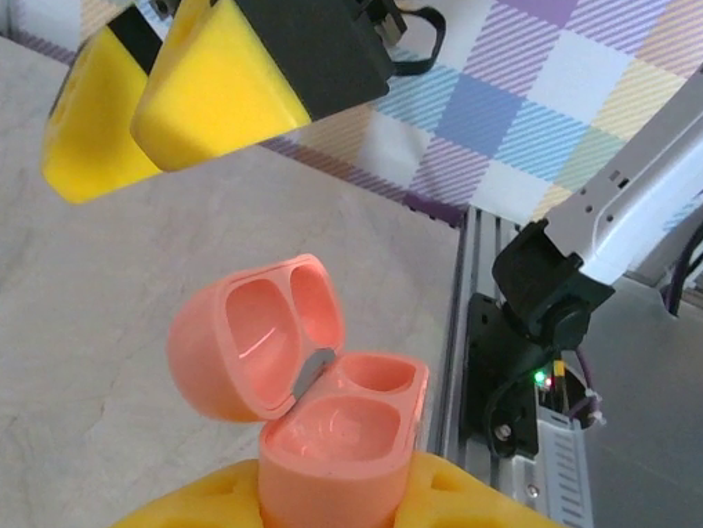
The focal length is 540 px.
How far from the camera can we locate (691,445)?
21.33 inches

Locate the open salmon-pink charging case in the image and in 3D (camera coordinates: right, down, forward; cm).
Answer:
(325,462), at (-0.3, 2.5, 6.6)

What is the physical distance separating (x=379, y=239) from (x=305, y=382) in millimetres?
564

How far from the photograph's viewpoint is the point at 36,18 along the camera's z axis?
78.5 cm

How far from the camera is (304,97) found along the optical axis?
0.133 metres

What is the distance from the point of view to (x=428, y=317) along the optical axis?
56.6 cm

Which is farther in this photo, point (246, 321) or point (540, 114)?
point (540, 114)

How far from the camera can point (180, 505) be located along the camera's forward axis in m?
0.069

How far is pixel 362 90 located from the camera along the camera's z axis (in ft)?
0.481

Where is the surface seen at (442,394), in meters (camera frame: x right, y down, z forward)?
(0.082, 0.118, 0.487)

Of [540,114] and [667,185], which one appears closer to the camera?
[667,185]

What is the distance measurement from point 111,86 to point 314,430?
0.517 ft

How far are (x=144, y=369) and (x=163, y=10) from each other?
0.276 meters

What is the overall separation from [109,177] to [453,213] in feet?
2.193

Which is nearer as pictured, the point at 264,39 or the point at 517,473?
the point at 264,39

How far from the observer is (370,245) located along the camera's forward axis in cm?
63.4

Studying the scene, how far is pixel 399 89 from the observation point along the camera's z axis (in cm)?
73.2

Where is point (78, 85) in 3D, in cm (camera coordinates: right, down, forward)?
(-9.1, -6.0, 17.9)
